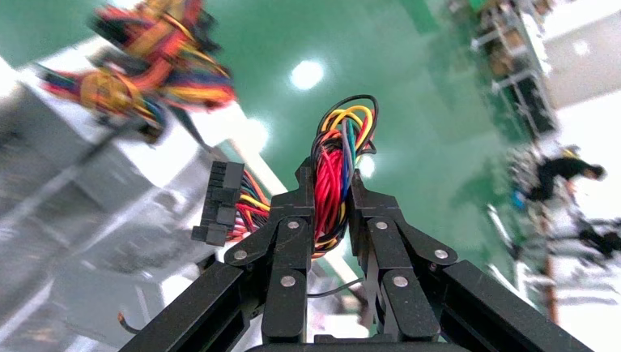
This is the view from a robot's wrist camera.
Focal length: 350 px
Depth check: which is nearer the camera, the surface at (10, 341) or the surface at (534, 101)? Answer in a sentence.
That would be the surface at (10, 341).

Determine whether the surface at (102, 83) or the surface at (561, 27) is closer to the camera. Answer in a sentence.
The surface at (102, 83) is closer.

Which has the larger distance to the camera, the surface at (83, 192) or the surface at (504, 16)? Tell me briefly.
The surface at (504, 16), by depth.

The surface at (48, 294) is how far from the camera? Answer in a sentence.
It's about 15.5 inches away.

